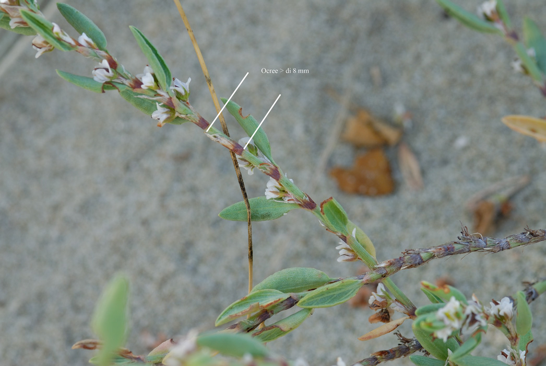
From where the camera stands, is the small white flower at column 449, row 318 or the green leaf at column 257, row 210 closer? small white flower
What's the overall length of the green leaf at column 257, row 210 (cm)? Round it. 2
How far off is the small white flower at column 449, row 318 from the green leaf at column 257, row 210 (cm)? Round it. 5
